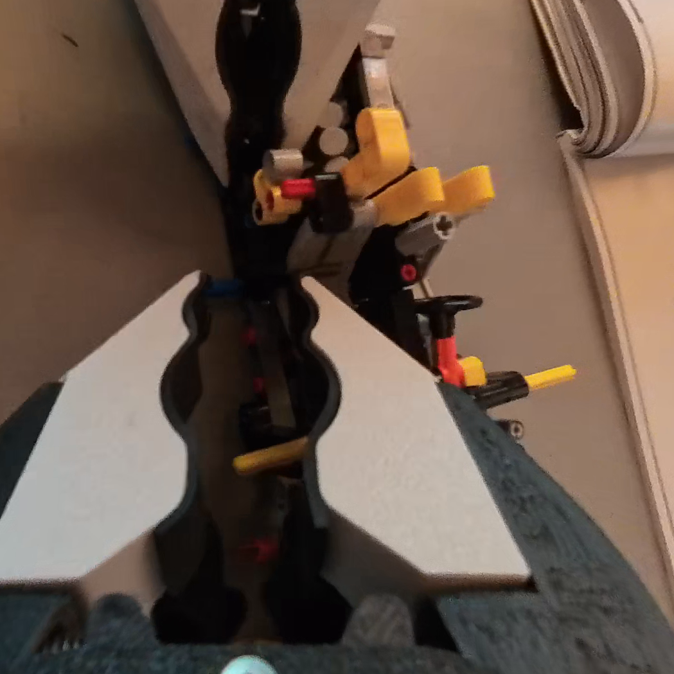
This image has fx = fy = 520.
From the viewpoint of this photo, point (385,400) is 0.093 metres away.
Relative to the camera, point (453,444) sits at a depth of 0.086 metres.
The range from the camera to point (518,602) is 0.065 metres.
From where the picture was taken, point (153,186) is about 0.155 metres away.
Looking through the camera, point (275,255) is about 0.146 metres away.
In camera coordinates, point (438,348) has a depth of 0.158 metres.
